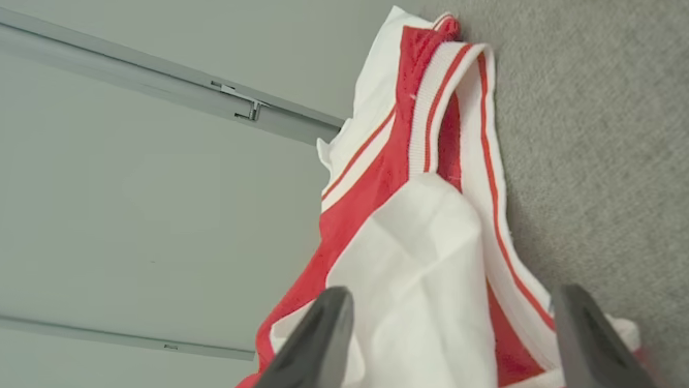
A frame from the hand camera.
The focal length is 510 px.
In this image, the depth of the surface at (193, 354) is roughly 126.6 cm.
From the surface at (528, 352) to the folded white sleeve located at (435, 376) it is 2.7 cm.
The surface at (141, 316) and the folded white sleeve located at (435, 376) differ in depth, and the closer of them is the folded white sleeve located at (435, 376).
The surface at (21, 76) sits 72.4 cm from the camera.
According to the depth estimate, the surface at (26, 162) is 82.2 cm from the camera.
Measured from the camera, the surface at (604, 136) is 12.4 cm away.
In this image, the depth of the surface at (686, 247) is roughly 9.5 cm.
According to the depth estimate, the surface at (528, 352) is 12.7 cm from the camera.
